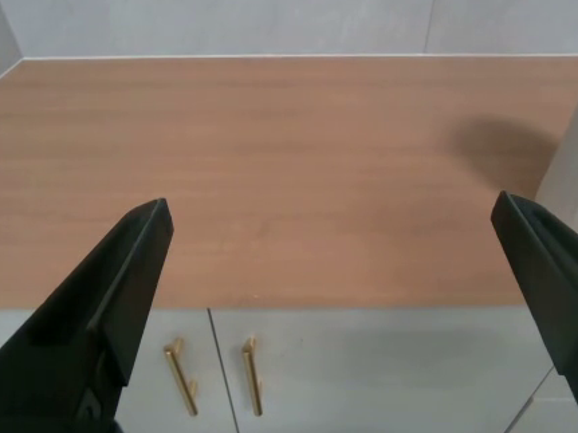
Input: Tell me how much more distant the spot at (x=106, y=121) is than the spot at (x=98, y=223). Report lengths in inches. Format: JSON
Output: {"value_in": 6.8}
Input: What is the depth value of the spot at (x=423, y=91), in inches? Format: JSON
Output: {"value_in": 28.4}
Input: Quick one: depth of the spot at (x=228, y=388), in inches? Format: JSON
Output: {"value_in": 20.3}
